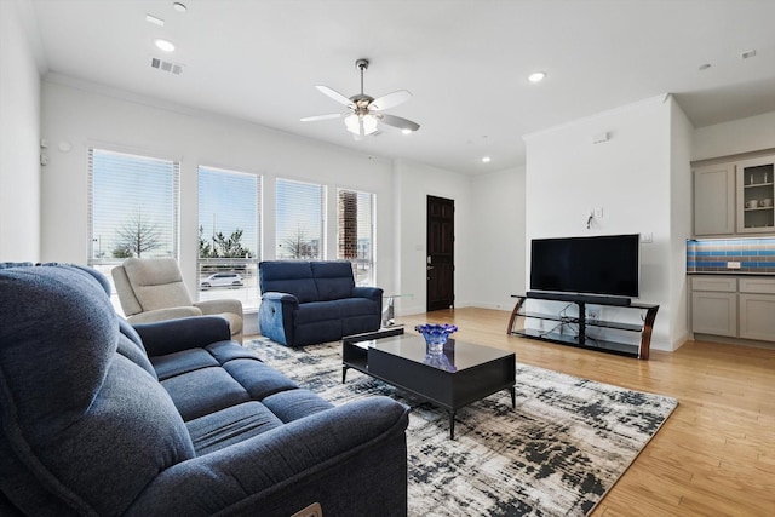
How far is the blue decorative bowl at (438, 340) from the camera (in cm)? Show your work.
Endpoints: (414, 328), (457, 328)
Real span ≈ 31.4 cm
Span in the image = 457 - 414 = 43 px
Focal length ≈ 350 px
Distance from the camera = focal length * real span / span in the image = 350 * 31.4 / 43 = 255.6 cm
